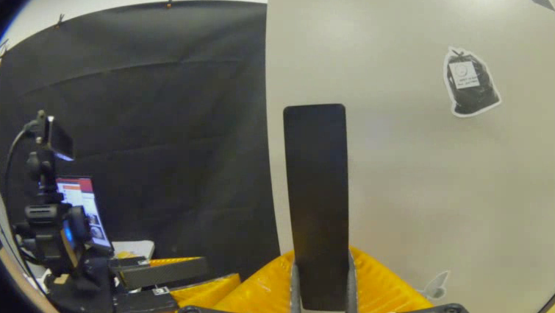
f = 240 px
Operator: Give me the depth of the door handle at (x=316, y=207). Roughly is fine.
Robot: 11 cm
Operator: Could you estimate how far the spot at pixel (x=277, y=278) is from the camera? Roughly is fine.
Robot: 10 cm
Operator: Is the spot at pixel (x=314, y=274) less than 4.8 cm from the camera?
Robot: No
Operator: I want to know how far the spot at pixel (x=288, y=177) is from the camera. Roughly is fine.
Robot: 11 cm
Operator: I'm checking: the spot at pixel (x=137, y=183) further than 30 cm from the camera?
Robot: Yes
